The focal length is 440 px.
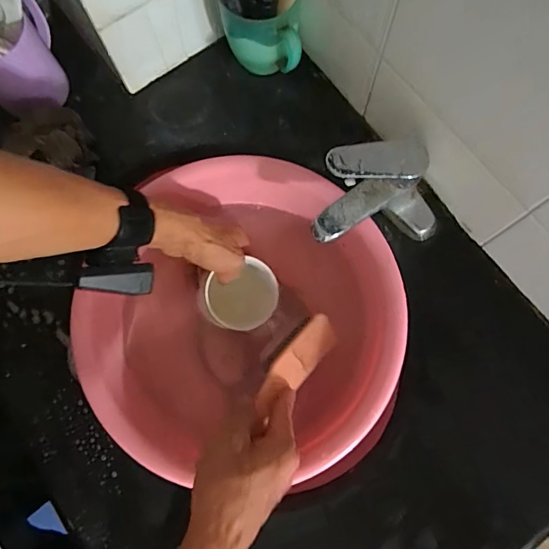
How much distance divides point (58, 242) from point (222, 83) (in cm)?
30.1

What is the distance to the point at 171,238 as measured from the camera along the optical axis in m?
0.42

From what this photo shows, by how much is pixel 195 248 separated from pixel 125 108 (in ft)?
0.71

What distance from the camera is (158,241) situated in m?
0.42

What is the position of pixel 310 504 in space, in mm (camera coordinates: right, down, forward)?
(35, 224, 428)

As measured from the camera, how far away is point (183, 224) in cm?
41.9

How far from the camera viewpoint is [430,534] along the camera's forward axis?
1.324 feet

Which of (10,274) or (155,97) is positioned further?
(155,97)

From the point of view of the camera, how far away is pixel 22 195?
29.6cm

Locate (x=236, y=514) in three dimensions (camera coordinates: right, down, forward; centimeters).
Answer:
(-2.7, 17.1, 31.3)

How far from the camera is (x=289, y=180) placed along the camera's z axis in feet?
1.65

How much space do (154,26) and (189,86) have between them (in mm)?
76

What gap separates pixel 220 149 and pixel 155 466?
1.146 feet

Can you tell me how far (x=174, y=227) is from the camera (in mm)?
418

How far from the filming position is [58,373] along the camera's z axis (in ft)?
1.50

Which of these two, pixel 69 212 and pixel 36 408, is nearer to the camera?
pixel 69 212

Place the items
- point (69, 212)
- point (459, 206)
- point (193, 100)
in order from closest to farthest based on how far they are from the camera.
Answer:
1. point (69, 212)
2. point (459, 206)
3. point (193, 100)

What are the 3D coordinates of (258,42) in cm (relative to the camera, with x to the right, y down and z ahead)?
(-1.7, -24.6, 46.6)

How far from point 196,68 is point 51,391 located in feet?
1.34

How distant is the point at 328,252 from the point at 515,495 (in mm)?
333

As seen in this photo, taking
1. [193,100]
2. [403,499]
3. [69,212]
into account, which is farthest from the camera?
[193,100]

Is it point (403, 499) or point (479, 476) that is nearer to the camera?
point (403, 499)

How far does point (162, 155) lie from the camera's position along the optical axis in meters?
0.52
